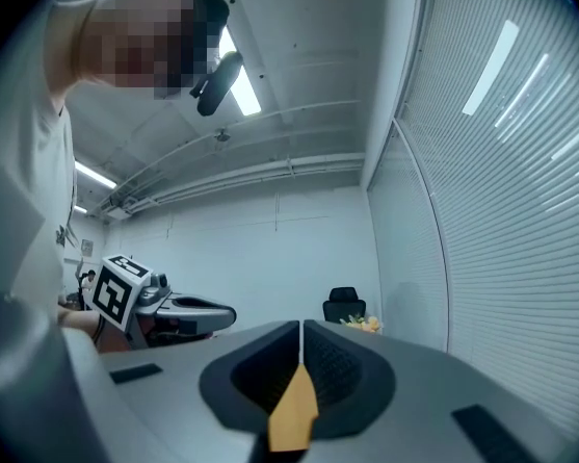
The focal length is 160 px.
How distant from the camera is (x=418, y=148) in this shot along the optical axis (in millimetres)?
750

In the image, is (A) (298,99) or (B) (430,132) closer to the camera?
(B) (430,132)

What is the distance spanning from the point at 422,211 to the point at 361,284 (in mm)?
1330

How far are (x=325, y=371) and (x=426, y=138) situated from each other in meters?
1.14

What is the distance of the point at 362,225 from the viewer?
6.785 feet

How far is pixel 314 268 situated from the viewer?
6.756ft

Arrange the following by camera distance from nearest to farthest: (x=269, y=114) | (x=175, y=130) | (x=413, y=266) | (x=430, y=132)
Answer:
(x=430, y=132) → (x=413, y=266) → (x=269, y=114) → (x=175, y=130)

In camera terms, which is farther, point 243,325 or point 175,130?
point 175,130

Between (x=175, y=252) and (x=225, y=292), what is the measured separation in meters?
1.46

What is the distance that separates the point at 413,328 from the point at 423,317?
0.18 meters

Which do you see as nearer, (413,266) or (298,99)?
(413,266)

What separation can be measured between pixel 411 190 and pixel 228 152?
2.91 m

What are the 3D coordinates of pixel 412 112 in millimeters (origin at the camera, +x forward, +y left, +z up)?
(717, -768, 785)

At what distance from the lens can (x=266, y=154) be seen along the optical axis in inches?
101.58

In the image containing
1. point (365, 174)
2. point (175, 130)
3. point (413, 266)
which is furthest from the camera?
point (175, 130)

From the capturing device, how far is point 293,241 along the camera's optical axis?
2244 mm

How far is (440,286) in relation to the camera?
0.61m

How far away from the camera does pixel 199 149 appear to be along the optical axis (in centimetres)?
261.8

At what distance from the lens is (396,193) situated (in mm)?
1136

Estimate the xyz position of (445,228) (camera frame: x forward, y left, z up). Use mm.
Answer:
(598, -797, 30)

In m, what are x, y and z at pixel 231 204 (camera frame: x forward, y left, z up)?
(2.727, 1.035, 0.486)

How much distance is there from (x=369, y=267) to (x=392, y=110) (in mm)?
1730

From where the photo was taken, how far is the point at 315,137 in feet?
7.94
